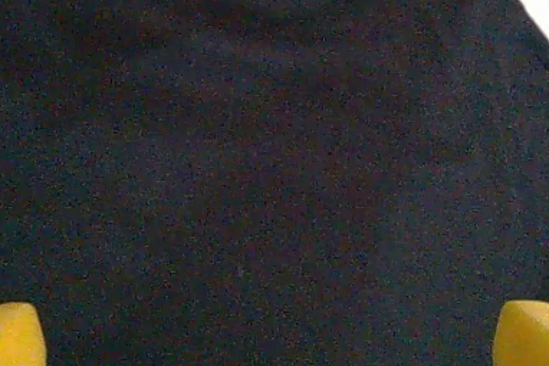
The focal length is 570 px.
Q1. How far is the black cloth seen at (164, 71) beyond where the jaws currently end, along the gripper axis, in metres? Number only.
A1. 0.097

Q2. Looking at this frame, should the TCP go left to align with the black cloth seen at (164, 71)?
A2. yes

